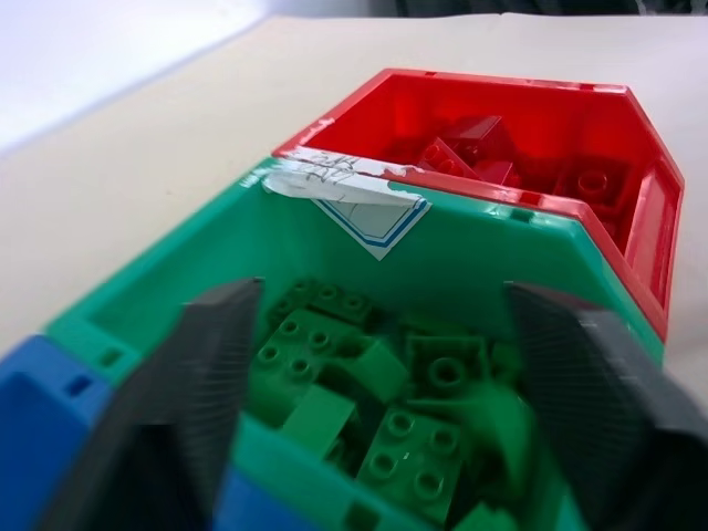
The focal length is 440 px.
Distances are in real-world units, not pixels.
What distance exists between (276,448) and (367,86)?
0.687ft

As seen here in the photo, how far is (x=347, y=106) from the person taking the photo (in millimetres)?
235

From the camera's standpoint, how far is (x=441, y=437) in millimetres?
150

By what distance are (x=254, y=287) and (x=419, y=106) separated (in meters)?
0.204

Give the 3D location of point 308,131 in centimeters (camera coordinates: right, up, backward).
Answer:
(-2.3, 6.9, -22.0)

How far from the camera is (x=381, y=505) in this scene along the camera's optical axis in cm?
9.6

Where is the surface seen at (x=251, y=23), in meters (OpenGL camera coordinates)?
(-0.153, 0.363, -0.643)

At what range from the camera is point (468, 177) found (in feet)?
0.681

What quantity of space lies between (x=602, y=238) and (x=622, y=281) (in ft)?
0.053

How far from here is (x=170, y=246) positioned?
0.167 metres

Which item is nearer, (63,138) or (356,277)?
(356,277)

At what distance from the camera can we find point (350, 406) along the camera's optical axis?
0.160m

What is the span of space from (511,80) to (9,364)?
257mm

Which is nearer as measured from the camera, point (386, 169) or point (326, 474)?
point (326, 474)

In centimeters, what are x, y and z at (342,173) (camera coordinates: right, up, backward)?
(-0.5, 4.0, -18.6)

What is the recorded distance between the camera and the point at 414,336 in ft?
0.596

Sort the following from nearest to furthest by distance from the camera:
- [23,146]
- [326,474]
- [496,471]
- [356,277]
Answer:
[326,474] → [496,471] → [356,277] → [23,146]

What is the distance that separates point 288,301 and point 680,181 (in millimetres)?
206

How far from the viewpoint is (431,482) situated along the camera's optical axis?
0.459ft

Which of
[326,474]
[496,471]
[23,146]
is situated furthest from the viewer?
[23,146]

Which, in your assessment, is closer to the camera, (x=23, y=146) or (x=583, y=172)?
(x=583, y=172)

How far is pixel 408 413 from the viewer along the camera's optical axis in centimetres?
15.8

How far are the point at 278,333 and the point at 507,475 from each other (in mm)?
107
